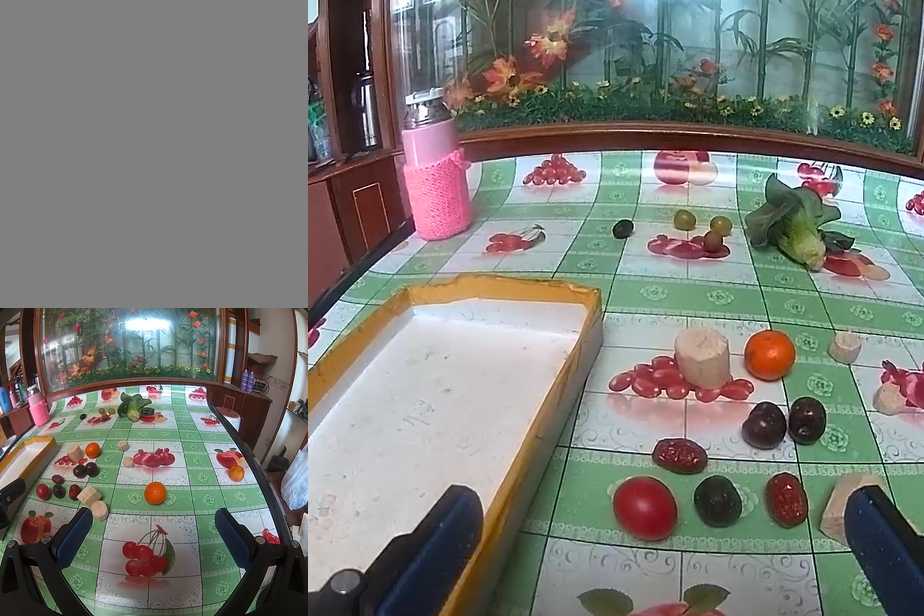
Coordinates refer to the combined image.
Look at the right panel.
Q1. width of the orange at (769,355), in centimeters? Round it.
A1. I'd say 4 cm.

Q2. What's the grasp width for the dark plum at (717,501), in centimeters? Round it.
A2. Around 2 cm, I'd say.

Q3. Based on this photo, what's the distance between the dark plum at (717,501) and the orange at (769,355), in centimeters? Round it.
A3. The distance is about 12 cm.

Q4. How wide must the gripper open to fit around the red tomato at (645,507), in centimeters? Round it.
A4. 3 cm wide.

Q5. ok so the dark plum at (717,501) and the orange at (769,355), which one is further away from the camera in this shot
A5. Probably the orange.

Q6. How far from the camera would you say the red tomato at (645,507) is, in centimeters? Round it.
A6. 19 cm from the camera.

